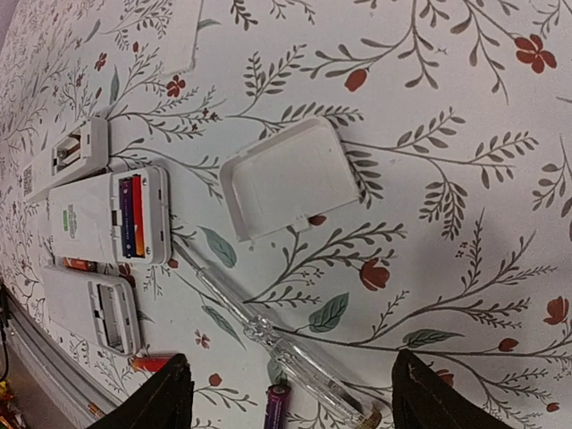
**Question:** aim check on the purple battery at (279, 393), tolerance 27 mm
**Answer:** No.

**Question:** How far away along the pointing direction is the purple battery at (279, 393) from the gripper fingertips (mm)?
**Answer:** 17

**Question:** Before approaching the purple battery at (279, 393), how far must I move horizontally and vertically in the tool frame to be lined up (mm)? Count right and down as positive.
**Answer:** [-5, 44]

